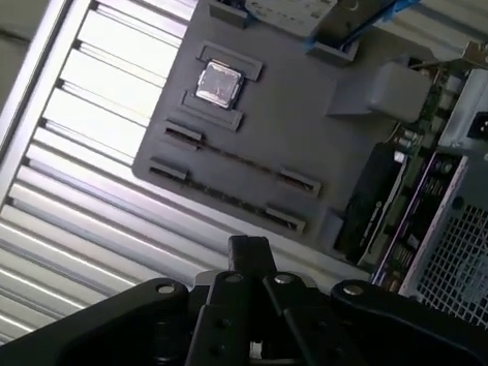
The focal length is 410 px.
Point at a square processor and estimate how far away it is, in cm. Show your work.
Pixel: (220, 82)
Opposite edges: (200, 75), (238, 92)
Span in the image = √((238 - 200)² + (92 - 75)²) = 42 px
Real span ≈ 3.6 cm
Depth = focal length × real span / span in the image = 410 × 3.6 / 42 = 35.1 cm
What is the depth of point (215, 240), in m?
0.374
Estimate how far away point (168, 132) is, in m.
0.349
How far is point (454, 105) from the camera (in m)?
0.373
